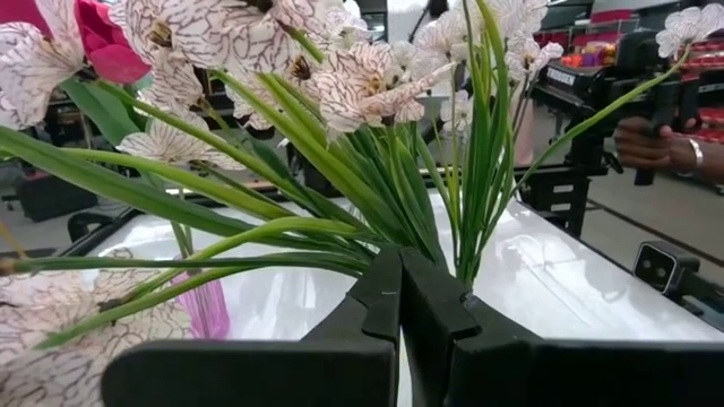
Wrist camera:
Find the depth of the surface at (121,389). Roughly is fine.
About 0.04 metres.

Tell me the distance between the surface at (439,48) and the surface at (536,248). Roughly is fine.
About 0.40 metres.

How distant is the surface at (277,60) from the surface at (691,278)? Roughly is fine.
About 0.49 metres.

